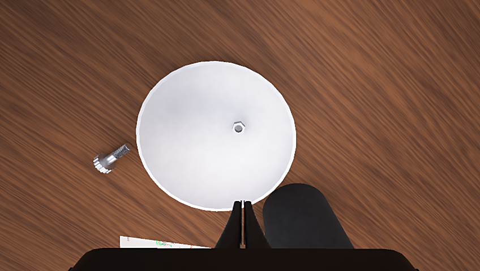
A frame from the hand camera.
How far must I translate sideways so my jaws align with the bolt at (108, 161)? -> Left: 6.0 inches.
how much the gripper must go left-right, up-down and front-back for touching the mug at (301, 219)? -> Right: 2.3 inches; down: 3.0 inches; forward: 3.6 inches.
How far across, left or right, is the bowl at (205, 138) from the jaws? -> Left: 1.7 inches.
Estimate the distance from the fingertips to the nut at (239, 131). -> 5.9 inches.
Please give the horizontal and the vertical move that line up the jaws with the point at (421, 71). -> Right: 7.4 inches; up: 2.3 inches.
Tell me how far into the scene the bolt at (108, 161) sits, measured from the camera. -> 10.7 inches.
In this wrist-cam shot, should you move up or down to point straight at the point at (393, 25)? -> Up.
